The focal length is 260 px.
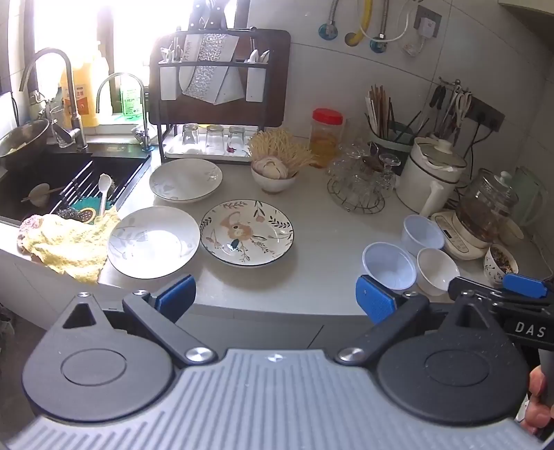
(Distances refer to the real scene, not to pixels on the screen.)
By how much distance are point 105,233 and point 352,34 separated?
82.8 cm

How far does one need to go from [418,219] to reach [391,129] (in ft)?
1.056

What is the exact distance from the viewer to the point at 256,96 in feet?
2.008

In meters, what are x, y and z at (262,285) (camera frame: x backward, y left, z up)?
(-0.450, 0.025, -0.119)

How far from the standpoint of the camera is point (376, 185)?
0.610 m

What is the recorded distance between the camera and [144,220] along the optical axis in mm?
494

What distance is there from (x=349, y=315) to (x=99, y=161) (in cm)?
85.2

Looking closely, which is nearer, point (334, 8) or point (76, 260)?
point (76, 260)

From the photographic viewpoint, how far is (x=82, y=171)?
656mm

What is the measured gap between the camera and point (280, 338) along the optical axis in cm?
50.9

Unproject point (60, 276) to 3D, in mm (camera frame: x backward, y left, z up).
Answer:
(-375, 432, -118)

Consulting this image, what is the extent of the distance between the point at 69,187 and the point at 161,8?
26.33 inches

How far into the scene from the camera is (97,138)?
2.577 ft

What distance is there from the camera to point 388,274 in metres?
0.499

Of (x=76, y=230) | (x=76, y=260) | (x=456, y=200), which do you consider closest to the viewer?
(x=76, y=260)

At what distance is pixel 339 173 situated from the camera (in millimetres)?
632

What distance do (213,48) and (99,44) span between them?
60.1 centimetres

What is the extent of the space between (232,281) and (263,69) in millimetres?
488

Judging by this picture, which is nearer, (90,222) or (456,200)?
(90,222)

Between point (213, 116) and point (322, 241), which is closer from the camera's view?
point (322, 241)

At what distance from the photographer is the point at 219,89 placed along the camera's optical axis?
0.594m

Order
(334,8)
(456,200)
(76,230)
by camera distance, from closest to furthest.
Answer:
(76,230) → (334,8) → (456,200)

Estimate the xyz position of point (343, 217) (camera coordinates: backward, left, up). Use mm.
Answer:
(-626, -164, 0)
